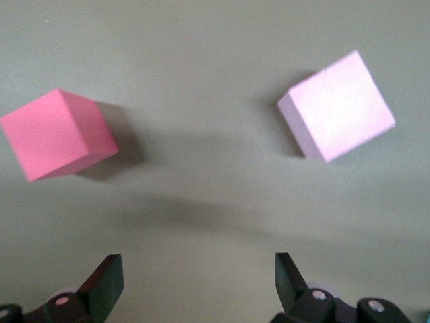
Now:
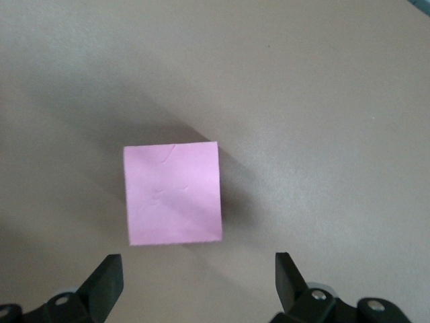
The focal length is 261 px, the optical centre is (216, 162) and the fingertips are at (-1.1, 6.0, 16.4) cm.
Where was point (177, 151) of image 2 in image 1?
[330, 74]
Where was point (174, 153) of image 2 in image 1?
[328, 78]
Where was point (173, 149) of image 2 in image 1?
[325, 73]
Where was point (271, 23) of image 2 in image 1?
out of view
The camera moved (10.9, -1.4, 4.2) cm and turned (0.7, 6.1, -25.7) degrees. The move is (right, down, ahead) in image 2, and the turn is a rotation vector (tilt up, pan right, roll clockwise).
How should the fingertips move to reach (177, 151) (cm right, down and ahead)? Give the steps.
Same point in image 1: (330, 74)
Lens distortion: small
With the camera's turn undone = (330, 74) rotated by (-0.7, -6.1, 25.7) degrees = (323, 131)
Shift in x = 323 - 177 = 146 px
Pixels from centre = 323 - 216 = 107 px
Depth = (focal length × move right - pixels from centre × move ahead) / shift = (261 × 10.9 - 107 × 4.2) / 146 = (2844.9 - 449.4) / 146 = 2395.5 / 146 = 16.4 cm
Right of the camera = (x - centre x) × depth / focal length = (177 - 216) × 16.4 / 261 = -2.5 cm
Down from the camera = (y - centre y) × depth / focal length = (151 - 162) × 16.4 / 261 = -0.7 cm
Offset = (right, down, depth) - fingertips = (-2.5, -0.7, 16.4) - (-1.1, 6.0, 16.4) = (-1.4, -6.7, 0.0) cm
Would closing now pinch that exact spot? no
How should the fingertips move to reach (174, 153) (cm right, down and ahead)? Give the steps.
Same point in image 1: (328, 78)
Lens distortion: small
With the camera's turn undone = (328, 78) rotated by (-0.7, -6.1, 25.7) degrees = (320, 133)
Shift in x = 320 - 174 = 146 px
Pixels from centre = 320 - 216 = 104 px
Depth = (focal length × move right - pixels from centre × move ahead) / shift = (261 × 10.9 - 104 × 4.2) / 146 = (2844.9 - 436.8) / 146 = 2408.1 / 146 = 16.5 cm
Right of the camera = (x - centre x) × depth / focal length = (174 - 216) × 16.5 / 261 = -2.7 cm
Down from the camera = (y - centre y) × depth / focal length = (153 - 162) × 16.5 / 261 = -0.6 cm
Offset = (right, down, depth) - fingertips = (-2.7, -0.6, 16.5) - (-1.1, 6.0, 16.4) = (-1.6, -6.6, 0.1) cm
Would closing now pinch that exact spot? no
